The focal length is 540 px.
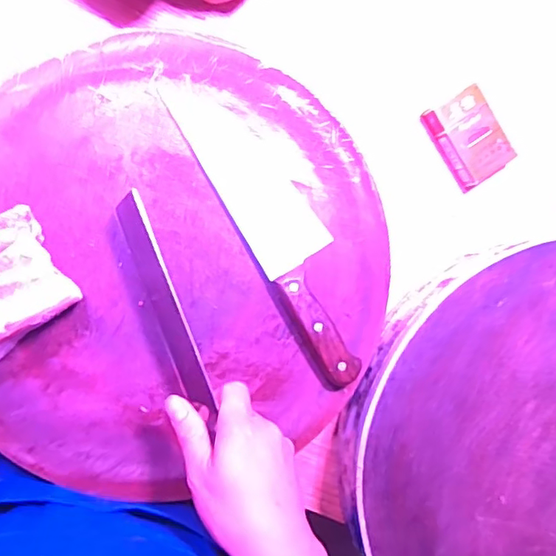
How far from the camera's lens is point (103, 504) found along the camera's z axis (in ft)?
1.38

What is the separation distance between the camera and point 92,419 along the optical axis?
1.478ft

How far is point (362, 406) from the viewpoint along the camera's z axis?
18.67 inches

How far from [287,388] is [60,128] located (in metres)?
0.30

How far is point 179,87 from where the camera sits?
461mm

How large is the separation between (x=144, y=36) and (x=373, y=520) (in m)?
0.45

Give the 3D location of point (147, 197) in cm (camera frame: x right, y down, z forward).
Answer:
(-11.2, -6.9, 45.9)

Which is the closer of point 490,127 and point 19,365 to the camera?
point 19,365

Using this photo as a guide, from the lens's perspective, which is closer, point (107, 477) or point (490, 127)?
point (107, 477)

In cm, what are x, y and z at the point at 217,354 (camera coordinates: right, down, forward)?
(-5.3, 6.7, 47.1)

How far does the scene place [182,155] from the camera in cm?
46.3

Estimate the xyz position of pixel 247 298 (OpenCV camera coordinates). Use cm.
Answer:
(-2.7, 1.8, 47.5)

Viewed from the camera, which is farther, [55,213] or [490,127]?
[490,127]

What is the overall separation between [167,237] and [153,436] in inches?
6.73

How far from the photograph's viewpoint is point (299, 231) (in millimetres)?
479

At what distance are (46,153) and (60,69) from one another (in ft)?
0.23

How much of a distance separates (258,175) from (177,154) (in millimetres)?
73

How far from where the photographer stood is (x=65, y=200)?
0.45 metres

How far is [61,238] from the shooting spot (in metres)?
0.45

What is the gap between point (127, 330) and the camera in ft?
1.50

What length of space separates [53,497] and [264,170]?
323 mm
